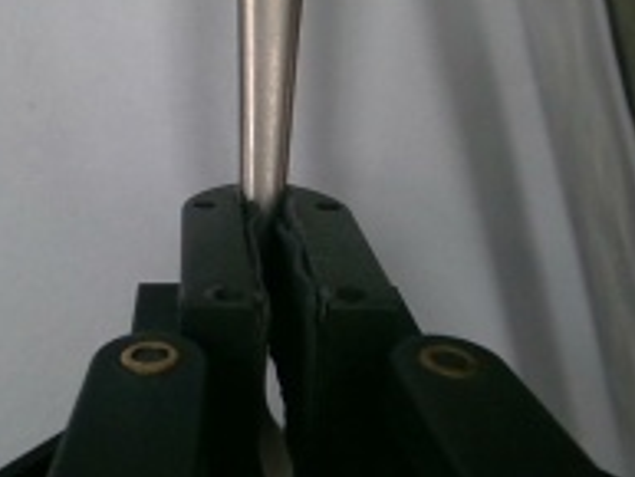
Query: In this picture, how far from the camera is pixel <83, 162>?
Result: about 0.117 meters
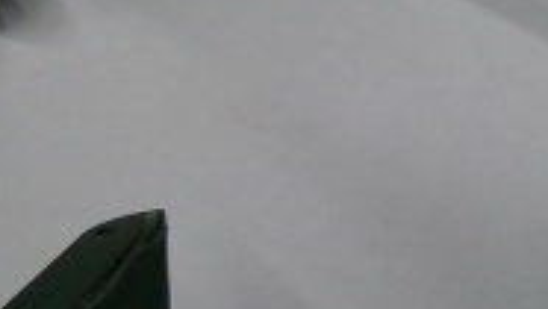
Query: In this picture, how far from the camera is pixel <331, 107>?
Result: about 0.176 meters
